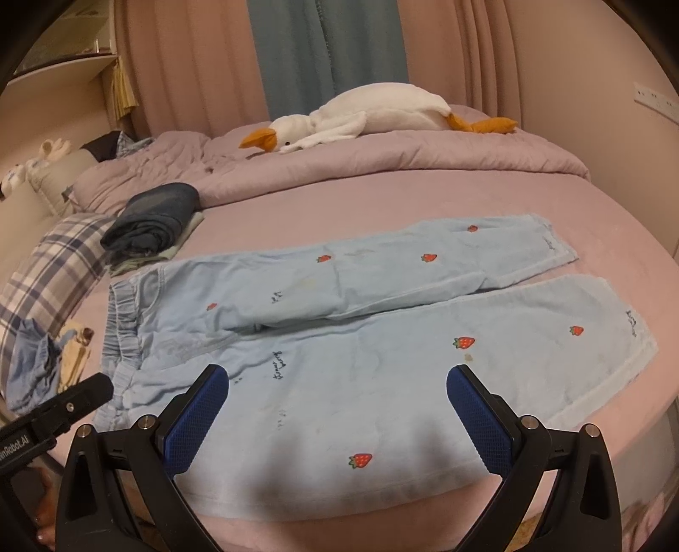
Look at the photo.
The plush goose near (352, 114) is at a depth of 673 millimetres.
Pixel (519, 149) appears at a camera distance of 540 millimetres.
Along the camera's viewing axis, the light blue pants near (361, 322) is 268 millimetres out.
